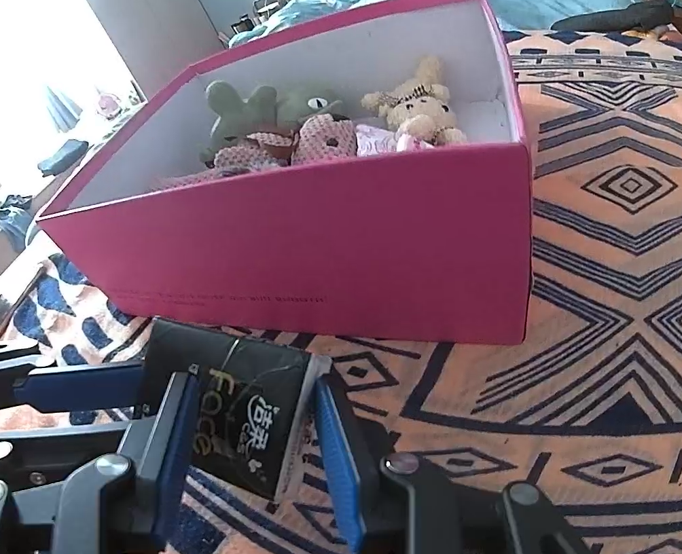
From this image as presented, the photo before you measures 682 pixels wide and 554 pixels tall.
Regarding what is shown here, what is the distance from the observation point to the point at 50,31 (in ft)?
5.852

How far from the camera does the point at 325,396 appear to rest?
10.8 centimetres

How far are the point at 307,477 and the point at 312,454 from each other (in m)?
0.011

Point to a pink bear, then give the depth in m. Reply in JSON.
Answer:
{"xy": [324, 140], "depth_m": 0.254}

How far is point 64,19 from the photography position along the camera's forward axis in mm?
1809

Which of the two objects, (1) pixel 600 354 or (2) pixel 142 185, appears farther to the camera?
(2) pixel 142 185

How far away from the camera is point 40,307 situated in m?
0.351

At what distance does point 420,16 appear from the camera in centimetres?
28.1

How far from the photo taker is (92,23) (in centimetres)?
183.8

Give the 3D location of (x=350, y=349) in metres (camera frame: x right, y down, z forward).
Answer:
(0.005, 0.037, 0.214)

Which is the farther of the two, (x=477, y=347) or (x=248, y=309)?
(x=248, y=309)

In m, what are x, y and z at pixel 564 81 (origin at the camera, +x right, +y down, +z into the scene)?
(0.217, -0.176, 0.317)

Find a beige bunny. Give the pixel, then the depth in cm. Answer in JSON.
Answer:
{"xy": [418, 108], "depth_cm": 28.1}

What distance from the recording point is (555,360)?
0.562 ft

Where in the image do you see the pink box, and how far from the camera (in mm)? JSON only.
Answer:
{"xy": [336, 235], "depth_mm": 161}

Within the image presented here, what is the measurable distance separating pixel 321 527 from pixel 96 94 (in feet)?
9.503

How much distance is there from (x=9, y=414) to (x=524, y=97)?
0.515m

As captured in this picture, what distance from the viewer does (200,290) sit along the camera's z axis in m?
0.227

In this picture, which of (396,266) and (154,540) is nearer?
(154,540)

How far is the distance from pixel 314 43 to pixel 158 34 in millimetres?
2583
